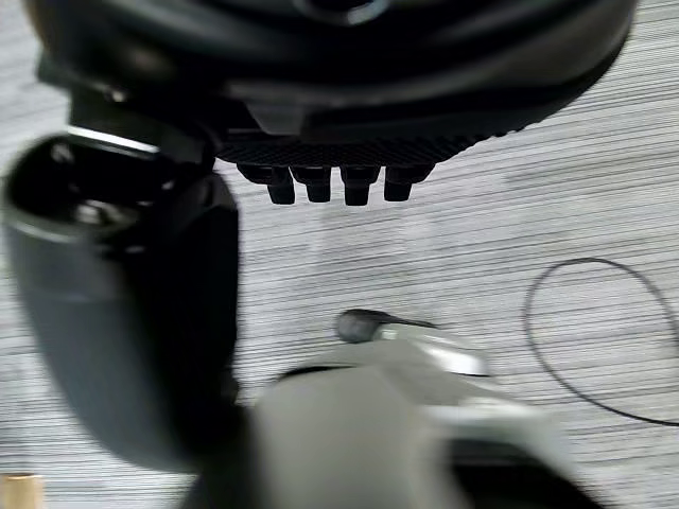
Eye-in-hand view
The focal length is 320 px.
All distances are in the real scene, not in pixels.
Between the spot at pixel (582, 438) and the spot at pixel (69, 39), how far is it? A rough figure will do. Straight line: 0.77 m.
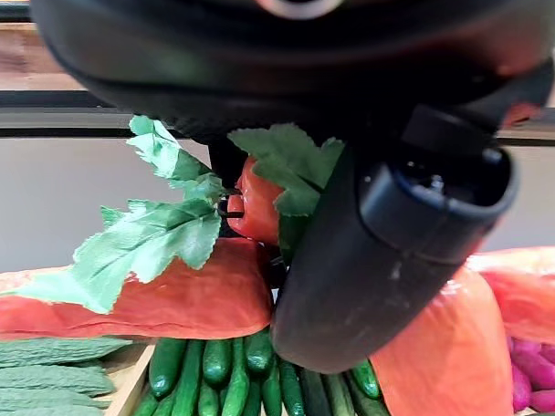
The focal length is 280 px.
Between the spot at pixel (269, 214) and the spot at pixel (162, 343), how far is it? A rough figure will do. Straight line: 0.48 m.
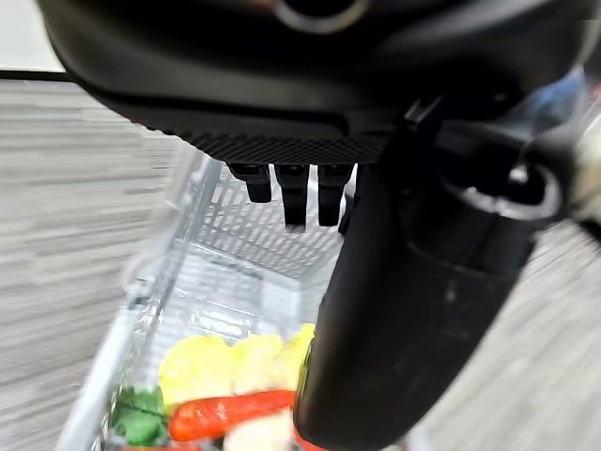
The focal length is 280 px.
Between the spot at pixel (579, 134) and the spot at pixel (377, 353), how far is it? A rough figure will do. Straight line: 0.15 m.
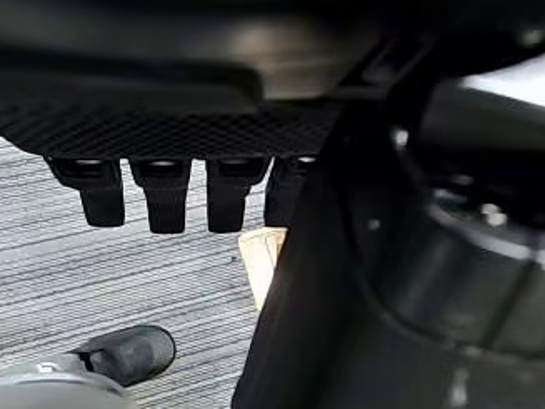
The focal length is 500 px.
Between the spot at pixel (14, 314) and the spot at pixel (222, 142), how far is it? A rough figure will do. Straight line: 0.56 m.
